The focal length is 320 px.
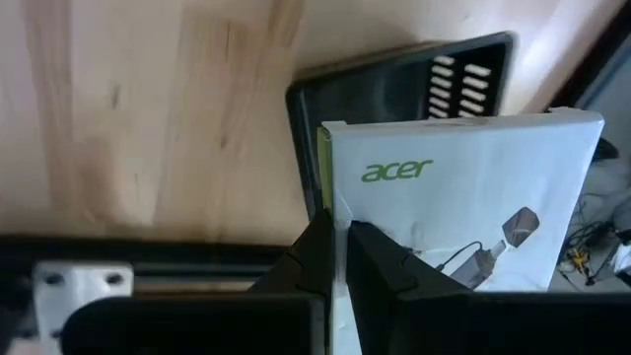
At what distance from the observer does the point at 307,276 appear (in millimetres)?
65

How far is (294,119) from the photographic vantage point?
0.17m

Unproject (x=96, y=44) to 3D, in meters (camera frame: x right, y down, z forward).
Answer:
(-0.098, -0.060, 0.143)

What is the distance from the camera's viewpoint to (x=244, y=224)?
8.99 inches

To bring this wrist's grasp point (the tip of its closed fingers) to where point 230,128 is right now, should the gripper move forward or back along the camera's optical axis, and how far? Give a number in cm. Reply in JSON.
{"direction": "forward", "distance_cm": 7.5}

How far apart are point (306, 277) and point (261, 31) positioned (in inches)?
5.39

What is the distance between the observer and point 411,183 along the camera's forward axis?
0.10 metres

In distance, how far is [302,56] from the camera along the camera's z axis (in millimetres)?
175

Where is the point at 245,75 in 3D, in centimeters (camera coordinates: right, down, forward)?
(-3.7, -5.5, 17.0)

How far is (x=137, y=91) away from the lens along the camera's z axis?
0.16 meters

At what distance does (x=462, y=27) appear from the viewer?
0.19 m

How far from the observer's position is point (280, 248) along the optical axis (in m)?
0.25

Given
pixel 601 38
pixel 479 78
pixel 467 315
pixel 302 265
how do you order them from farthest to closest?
pixel 601 38 > pixel 479 78 > pixel 302 265 > pixel 467 315

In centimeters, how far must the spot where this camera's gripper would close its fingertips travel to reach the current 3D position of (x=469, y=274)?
5.1

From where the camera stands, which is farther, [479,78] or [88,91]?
[479,78]

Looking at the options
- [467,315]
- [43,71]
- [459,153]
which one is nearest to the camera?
[467,315]

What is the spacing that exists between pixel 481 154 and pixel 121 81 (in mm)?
160

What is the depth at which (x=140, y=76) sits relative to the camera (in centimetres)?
15.5

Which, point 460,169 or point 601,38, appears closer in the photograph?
point 460,169

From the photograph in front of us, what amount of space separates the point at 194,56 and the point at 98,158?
7.8cm

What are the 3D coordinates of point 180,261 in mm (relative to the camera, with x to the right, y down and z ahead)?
(-90, 56, 214)

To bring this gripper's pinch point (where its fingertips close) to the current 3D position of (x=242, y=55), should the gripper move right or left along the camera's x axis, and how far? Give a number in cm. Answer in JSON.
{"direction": "left", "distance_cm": 4.8}

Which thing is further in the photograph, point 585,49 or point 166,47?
point 585,49

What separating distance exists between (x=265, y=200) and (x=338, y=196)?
0.13 metres

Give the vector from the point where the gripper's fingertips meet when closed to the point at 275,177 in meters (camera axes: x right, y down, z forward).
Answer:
(-0.037, -0.019, 0.104)

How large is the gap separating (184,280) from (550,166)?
0.22 m
